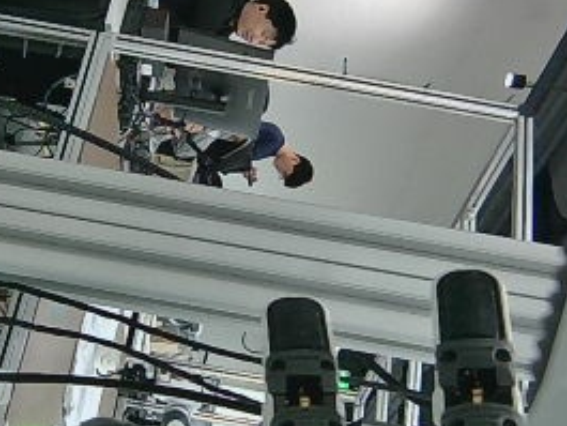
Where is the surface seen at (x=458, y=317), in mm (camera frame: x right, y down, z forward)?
(40, 24, 229)

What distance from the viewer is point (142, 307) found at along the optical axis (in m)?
0.46

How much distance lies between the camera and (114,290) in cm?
45.0

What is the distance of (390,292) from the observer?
0.45 m

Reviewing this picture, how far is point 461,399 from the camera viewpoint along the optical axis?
219 mm

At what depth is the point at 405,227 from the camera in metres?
0.47

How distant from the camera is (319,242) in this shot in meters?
0.46

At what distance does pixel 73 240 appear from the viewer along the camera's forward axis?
1.477ft

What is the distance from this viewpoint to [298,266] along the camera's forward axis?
1.487 feet

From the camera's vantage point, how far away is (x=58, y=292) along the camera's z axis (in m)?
0.45
